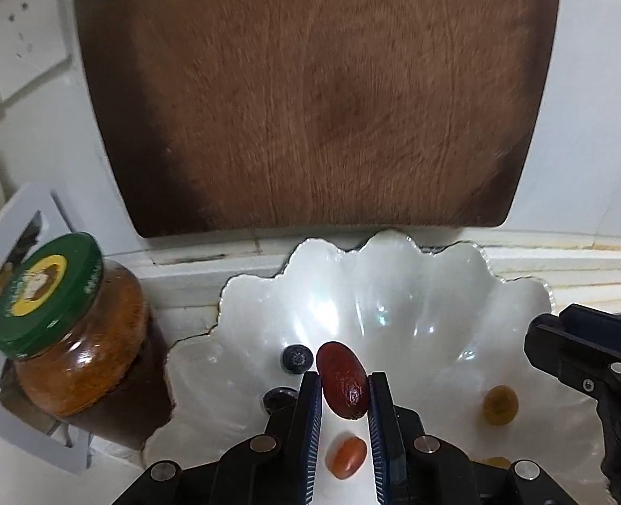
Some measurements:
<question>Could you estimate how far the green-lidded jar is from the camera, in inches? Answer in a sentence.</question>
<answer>It's 5.0 inches away.</answer>
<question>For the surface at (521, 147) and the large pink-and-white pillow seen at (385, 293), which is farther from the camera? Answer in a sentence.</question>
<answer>No large pink-and-white pillow in view, so I can't say.</answer>
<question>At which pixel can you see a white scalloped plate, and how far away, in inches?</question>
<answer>(401, 298), 9.8 inches</answer>
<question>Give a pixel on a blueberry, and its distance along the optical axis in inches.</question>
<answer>(295, 357), 8.8 inches</answer>
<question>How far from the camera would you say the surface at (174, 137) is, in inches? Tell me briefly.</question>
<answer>Around 6.9 inches.</answer>
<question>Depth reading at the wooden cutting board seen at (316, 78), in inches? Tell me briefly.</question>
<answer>Maybe 6.1 inches.</answer>
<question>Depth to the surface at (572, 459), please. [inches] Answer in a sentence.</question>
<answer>I'd say 5.0 inches.</answer>
